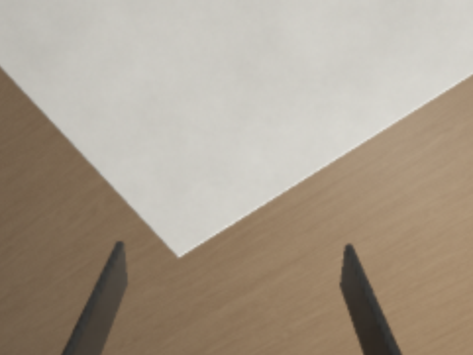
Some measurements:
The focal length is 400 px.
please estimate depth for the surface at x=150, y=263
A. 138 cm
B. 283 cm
A. 138 cm
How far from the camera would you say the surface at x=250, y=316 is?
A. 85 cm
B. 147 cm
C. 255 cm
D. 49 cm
B. 147 cm
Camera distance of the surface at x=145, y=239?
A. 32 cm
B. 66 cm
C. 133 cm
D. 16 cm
C. 133 cm
